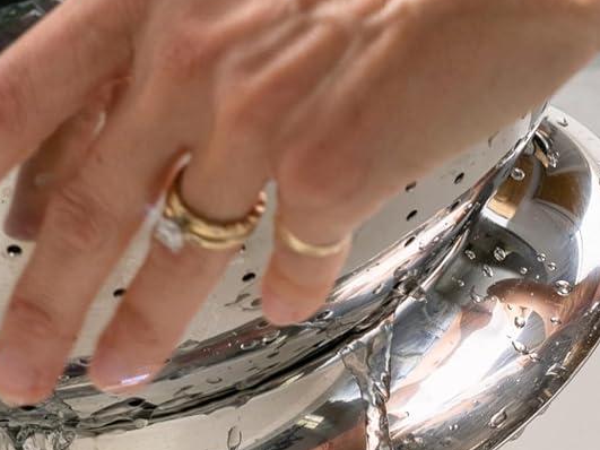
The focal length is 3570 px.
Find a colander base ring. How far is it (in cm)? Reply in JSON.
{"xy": [309, 417], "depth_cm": 75.4}
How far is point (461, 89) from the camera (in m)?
0.640
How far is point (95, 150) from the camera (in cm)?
65.2
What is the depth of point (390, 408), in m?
0.765
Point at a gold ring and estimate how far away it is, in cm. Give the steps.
Position in the image: (207, 224)
Edge pixels: (165, 207), (251, 232)
Apparent size = √((251 - 165)² + (232 - 207)²) = 90 px
Real size ≈ 1.7 cm
Depth = focal length · real size / apparent size = 3570 · 1.7 / 90 = 67.4 cm
